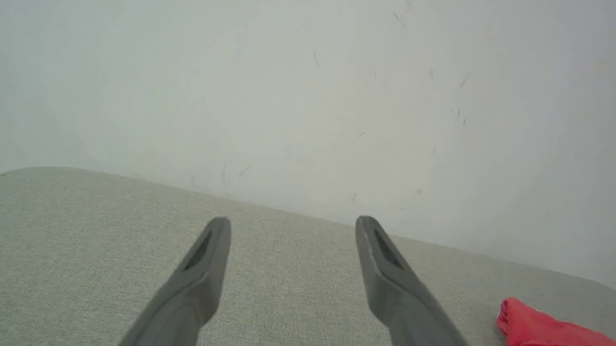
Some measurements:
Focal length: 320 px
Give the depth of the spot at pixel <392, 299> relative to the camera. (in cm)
7.7 cm
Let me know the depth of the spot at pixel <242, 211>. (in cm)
44.3 cm
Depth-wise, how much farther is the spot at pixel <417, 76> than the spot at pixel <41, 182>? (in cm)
17.0 cm
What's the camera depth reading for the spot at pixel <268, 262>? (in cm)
33.9 cm
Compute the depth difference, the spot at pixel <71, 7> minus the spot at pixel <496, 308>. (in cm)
15.3 cm
